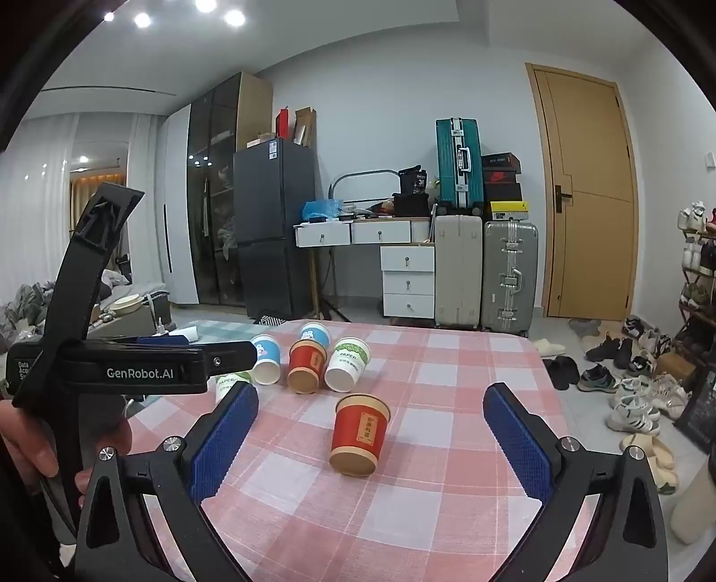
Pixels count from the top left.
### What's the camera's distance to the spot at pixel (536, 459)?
Around 0.07 m

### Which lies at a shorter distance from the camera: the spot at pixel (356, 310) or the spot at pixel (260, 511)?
The spot at pixel (260, 511)

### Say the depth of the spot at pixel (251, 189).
Around 1.90 m

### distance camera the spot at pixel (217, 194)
Around 2.17 m

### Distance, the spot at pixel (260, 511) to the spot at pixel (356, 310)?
Around 2.20 m

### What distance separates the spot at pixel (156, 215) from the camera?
Around 2.45 m

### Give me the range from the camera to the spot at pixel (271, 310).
Around 2.21 m

